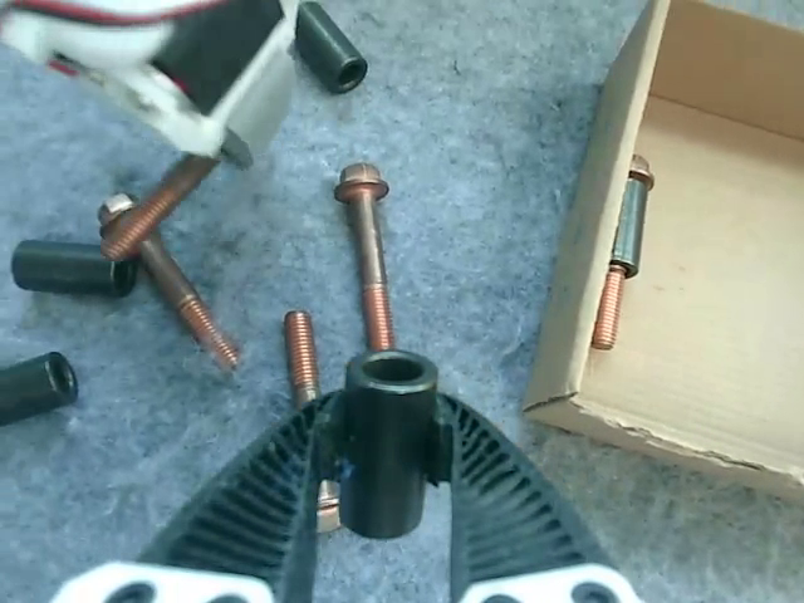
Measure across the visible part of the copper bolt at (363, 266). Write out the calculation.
Real size ≈ 6.1 cm
Endpoints: (360, 163), (366, 328)
Size in the image = √((366 - 360)² + (328 - 163)²) = 165 px
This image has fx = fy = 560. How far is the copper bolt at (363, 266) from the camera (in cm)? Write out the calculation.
Distance from the camera = focal length · real size / size in the image = 560 · 6.1 / 165 = 20.7 cm
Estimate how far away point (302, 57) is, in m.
0.239
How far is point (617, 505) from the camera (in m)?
0.195
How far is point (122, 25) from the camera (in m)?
0.095
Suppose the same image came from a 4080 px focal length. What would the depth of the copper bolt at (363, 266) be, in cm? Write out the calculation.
Distance from the camera = focal length · real size / size in the image = 4080 · 6.1 / 165 = 150.8 cm
